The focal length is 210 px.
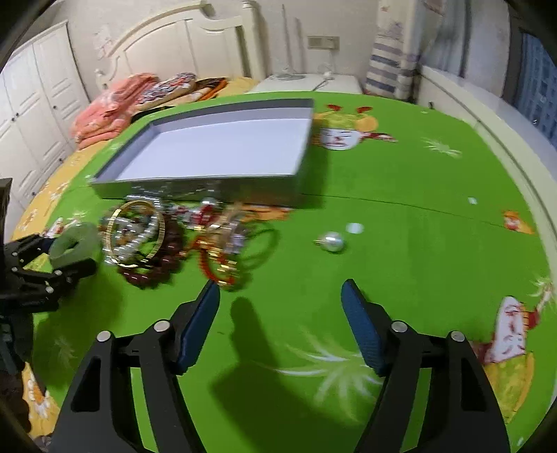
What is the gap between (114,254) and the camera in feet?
0.476

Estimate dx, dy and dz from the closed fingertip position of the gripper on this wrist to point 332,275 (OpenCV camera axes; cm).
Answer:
(3.3, -0.8, 0.6)

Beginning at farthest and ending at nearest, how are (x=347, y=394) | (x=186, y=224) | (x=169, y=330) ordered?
(x=186, y=224)
(x=347, y=394)
(x=169, y=330)

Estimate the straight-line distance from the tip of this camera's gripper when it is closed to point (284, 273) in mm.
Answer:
14

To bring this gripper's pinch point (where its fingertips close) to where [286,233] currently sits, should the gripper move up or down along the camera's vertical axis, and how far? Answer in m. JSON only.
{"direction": "up", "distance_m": 0.034}

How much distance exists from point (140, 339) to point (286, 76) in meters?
1.215

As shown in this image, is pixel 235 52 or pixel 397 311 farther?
pixel 235 52

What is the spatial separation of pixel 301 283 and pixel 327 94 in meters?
0.354

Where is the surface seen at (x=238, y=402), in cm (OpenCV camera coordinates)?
(-2.4, 9.9, 9.3)

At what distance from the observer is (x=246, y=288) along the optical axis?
13.7cm

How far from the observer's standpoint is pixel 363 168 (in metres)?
0.194

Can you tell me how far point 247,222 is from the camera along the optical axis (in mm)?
171

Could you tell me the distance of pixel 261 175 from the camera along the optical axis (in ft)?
0.500

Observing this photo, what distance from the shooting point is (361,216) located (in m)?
0.160

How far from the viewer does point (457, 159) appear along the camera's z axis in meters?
0.195

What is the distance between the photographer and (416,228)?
5.77 inches

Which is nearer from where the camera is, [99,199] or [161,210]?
[161,210]

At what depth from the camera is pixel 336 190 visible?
180 mm

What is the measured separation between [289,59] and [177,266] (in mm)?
1275

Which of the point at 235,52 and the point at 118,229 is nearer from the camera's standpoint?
the point at 118,229

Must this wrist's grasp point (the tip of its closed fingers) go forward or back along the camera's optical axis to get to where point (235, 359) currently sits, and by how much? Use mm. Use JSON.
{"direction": "back", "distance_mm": 19}

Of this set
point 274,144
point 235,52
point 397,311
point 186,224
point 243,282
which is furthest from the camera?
point 235,52

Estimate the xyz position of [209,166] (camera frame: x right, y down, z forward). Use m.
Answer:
(-0.078, -0.071, 0.222)

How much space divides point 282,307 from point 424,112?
0.401m

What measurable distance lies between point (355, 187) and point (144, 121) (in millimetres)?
538

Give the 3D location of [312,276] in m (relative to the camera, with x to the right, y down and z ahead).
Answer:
(0.021, 0.030, 0.137)

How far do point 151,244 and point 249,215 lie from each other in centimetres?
9.4
